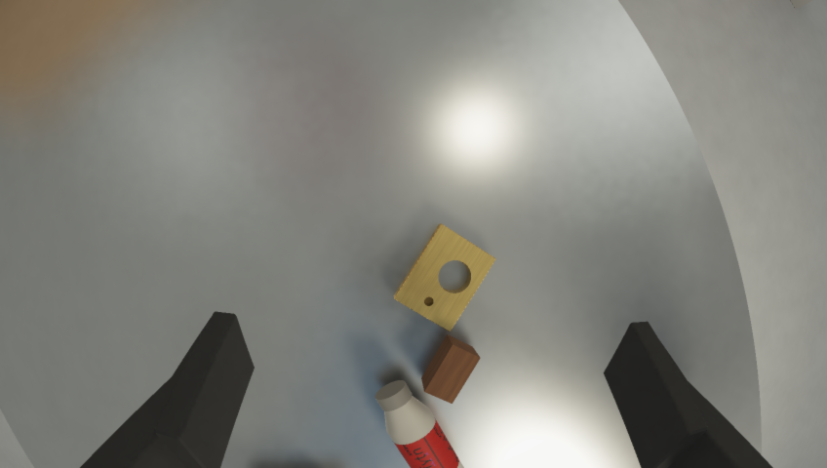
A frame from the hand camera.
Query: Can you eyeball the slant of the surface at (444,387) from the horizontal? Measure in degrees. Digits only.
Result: 0
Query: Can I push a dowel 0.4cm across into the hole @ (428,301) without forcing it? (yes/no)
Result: Yes.
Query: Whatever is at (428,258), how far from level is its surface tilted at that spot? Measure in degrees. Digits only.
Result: 0
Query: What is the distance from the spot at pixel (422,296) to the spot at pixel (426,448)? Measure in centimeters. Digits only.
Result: 13.6
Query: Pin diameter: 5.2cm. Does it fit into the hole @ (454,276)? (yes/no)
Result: No.
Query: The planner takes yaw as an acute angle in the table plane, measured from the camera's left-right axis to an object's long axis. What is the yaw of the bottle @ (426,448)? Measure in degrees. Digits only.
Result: 64
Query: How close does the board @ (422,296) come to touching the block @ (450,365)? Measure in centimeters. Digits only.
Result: 0.7
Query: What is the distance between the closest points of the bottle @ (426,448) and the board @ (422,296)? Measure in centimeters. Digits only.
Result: 5.8
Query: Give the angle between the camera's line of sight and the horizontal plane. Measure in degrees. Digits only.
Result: 86
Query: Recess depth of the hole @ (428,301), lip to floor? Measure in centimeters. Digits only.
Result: 1.2
